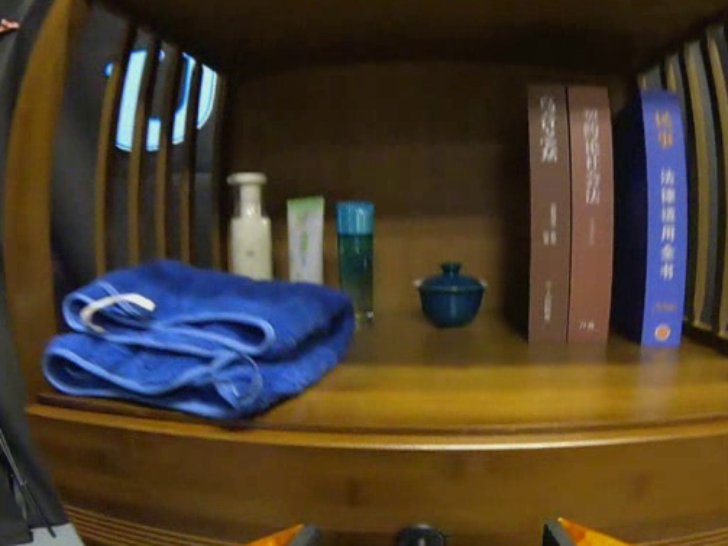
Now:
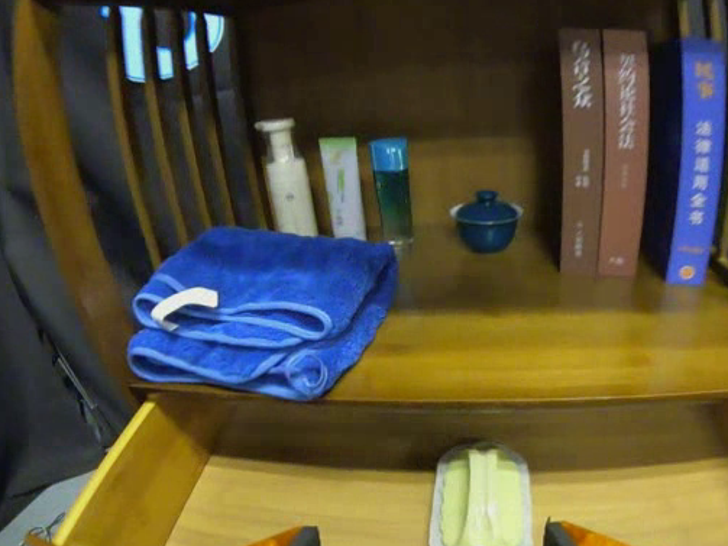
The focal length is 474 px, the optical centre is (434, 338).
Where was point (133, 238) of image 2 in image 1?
hidden
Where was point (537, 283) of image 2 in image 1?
[504, 349]
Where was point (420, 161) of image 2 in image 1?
[385, 238]
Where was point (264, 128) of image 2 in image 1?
[235, 180]
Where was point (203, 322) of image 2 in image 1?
[132, 329]
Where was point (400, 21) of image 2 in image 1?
[379, 99]
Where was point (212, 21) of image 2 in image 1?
[208, 78]
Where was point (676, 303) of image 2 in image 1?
[653, 358]
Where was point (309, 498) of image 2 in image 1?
out of view
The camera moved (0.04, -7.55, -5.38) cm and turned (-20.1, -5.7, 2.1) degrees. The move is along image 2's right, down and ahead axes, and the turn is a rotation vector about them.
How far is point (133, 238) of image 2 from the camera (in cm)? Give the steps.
Same point in image 1: hidden, so can't triangulate
Depth by eye ≈ 90.6 cm
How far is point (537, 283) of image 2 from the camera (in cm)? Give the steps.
Same point in image 1: (504, 349)
Lens distortion: too large to triangulate
Depth by eye ≈ 42.2 cm
